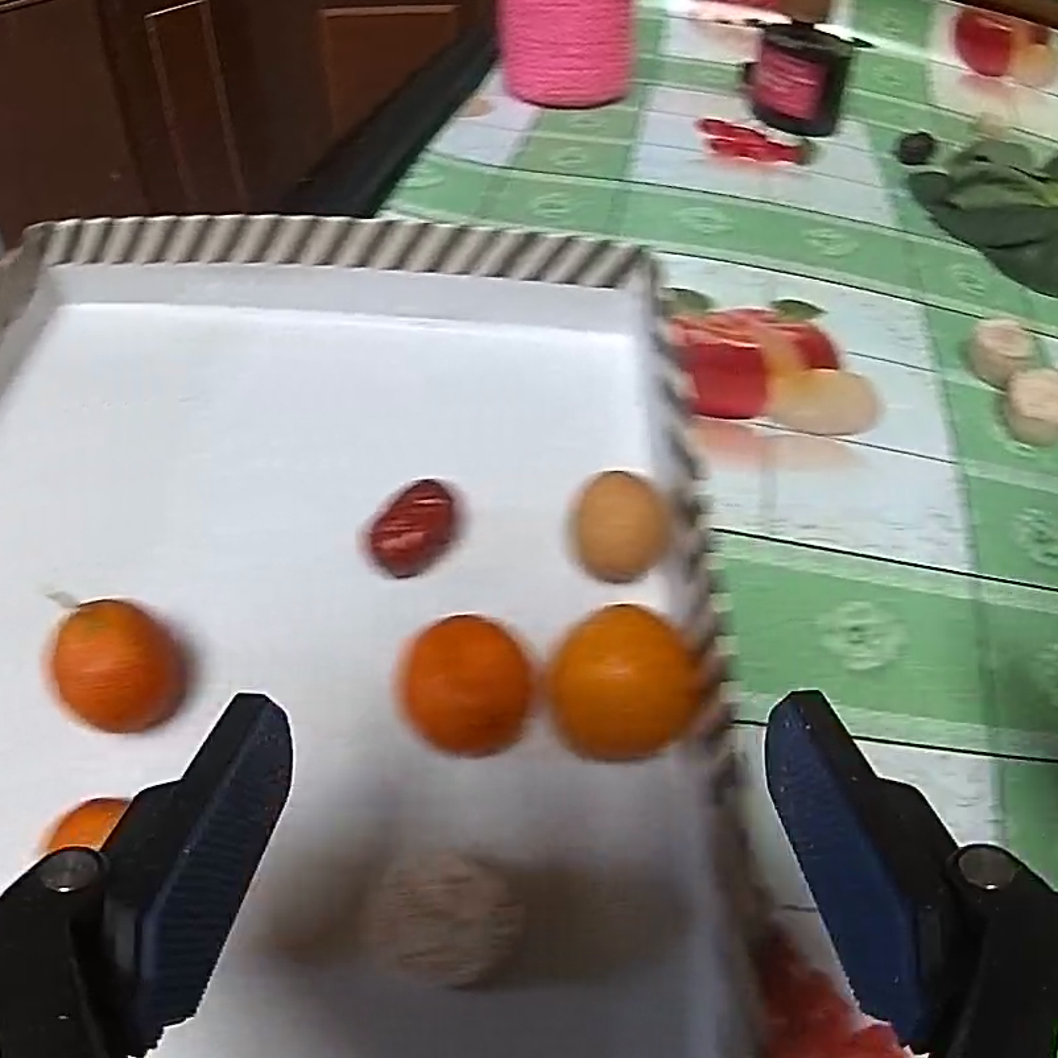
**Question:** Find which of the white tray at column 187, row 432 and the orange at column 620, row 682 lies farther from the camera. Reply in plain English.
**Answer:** Looking at the white tray at column 187, row 432 and the orange at column 620, row 682, the one further back is the white tray.

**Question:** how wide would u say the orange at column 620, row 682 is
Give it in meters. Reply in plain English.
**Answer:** Width-wise, the orange at column 620, row 682 comes in at 0.033 m.

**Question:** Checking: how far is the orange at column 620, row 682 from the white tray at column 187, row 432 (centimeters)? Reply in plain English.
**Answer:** The 3D distance between the orange at column 620, row 682 and the white tray at column 187, row 432 comes to 15.3 cm.

